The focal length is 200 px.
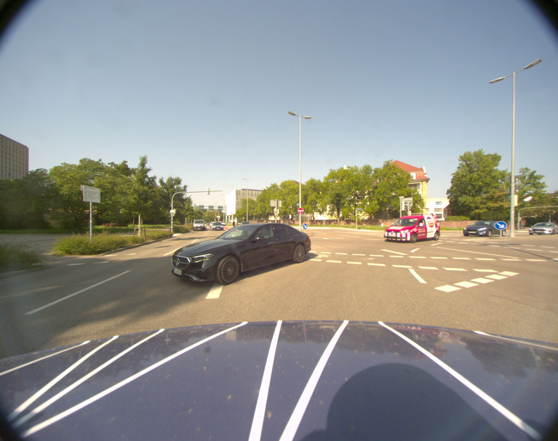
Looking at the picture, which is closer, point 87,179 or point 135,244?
point 135,244

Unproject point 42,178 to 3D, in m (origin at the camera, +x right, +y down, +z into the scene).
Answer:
(-20.56, -3.81, 16.94)

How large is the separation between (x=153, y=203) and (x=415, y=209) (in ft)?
197

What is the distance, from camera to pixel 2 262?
19.3ft

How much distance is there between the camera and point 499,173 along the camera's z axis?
166ft

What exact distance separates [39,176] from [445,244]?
1254 inches

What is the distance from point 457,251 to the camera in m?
9.71

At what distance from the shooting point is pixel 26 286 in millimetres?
5392

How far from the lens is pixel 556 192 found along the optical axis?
255 feet

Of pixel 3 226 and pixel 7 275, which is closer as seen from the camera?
pixel 7 275

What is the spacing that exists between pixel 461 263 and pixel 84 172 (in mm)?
29813

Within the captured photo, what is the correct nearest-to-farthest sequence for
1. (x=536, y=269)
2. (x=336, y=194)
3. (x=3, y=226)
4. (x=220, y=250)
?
(x=220, y=250)
(x=536, y=269)
(x=3, y=226)
(x=336, y=194)

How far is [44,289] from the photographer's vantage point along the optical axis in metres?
5.12

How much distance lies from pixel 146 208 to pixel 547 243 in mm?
26885

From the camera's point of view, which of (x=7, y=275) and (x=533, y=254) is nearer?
(x=7, y=275)

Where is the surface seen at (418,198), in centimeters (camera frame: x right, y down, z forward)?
(3652, -632, 5175)

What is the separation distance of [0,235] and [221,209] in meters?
55.4

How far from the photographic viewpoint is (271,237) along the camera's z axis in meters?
6.61

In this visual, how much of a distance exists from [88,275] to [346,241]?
13.7 metres

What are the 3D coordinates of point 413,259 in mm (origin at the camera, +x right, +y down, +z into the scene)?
(5455, 1496, 8045)

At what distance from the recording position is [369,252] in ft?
32.8

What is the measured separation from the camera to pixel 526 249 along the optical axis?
9.79 meters

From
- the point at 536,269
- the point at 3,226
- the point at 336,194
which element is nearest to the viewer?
the point at 536,269
